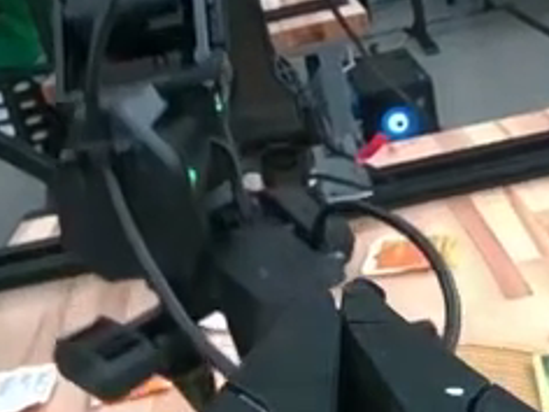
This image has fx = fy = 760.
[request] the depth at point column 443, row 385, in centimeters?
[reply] about 7.4 cm
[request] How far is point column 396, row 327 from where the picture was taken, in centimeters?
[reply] about 9.1 cm
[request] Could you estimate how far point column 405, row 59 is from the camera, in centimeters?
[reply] about 252.5 cm
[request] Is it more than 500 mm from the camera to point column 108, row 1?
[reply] no
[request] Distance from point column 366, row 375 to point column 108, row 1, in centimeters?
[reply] about 30.4 cm
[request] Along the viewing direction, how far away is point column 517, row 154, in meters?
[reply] about 0.815 m
